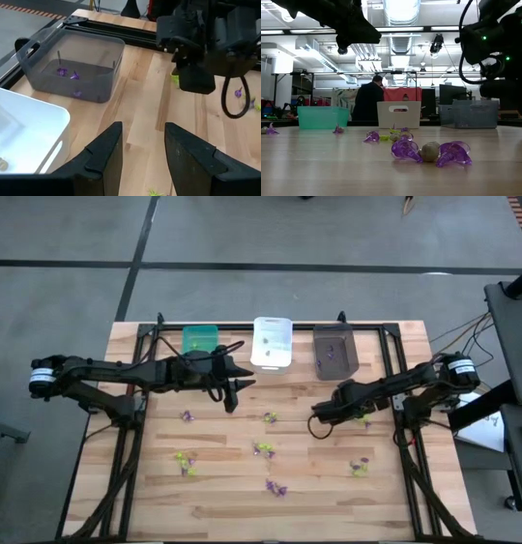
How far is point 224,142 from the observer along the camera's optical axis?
0.387m

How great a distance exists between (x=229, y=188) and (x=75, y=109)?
38.3 cm

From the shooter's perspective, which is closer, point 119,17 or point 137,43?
point 137,43

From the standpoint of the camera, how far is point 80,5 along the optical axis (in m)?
2.822

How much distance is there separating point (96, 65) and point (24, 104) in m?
0.231

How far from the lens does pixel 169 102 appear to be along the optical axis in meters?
0.450

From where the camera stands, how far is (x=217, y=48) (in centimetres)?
25.2

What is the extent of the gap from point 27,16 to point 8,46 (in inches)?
27.22

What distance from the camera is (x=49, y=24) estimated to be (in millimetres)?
2381

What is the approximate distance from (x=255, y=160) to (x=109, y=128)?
1.187 feet

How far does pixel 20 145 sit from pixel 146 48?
0.406 metres

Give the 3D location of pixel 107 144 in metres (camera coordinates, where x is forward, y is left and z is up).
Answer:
(0.078, 0.009, -0.017)

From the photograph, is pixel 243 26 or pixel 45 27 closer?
pixel 243 26

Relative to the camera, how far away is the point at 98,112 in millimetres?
411

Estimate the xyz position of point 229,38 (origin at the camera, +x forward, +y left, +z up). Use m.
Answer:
(0.239, -0.113, 0.068)

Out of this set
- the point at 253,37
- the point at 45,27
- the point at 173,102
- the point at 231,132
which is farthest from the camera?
the point at 45,27

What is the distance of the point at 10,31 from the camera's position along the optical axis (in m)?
2.215

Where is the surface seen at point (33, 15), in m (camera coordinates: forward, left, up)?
(2.532, 1.202, 1.029)

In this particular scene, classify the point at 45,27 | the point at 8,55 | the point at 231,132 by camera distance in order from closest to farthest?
the point at 231,132 → the point at 8,55 → the point at 45,27

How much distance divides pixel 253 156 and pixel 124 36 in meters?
0.433

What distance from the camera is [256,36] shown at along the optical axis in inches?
8.85

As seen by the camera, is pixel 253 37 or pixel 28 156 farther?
pixel 28 156

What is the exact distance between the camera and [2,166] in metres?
0.305
